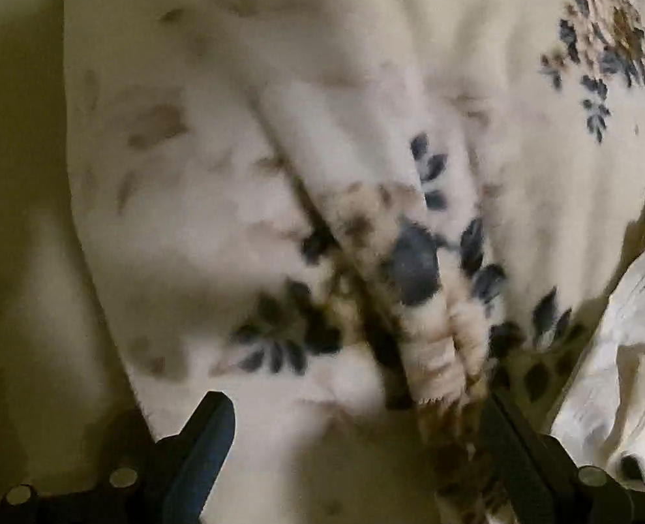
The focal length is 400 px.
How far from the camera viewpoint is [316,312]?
0.16m

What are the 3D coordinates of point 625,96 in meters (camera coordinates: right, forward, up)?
(0.216, 0.214, 0.126)

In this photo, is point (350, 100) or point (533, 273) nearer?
point (350, 100)

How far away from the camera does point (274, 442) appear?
15.1 cm

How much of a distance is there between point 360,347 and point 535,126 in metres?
0.15

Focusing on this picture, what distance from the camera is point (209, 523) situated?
14.0 centimetres

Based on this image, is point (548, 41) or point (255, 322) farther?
point (548, 41)

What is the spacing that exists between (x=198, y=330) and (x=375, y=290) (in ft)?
0.23

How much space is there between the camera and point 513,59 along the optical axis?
180 mm

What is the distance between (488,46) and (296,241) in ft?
0.47

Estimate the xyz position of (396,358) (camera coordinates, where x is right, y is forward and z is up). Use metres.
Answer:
(0.032, 0.168, -0.042)

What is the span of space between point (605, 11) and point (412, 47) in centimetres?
22.2

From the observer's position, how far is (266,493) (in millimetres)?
149

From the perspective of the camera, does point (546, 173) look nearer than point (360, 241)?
No

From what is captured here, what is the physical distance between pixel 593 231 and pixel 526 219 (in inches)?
2.14

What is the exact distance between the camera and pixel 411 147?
0.16 meters

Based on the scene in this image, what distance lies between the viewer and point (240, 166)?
0.14 metres

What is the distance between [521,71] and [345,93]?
0.360 ft

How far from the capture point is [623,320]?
196 mm

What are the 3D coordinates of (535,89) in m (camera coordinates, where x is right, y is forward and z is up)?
(0.114, 0.184, 0.097)

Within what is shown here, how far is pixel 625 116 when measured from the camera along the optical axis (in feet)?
0.69
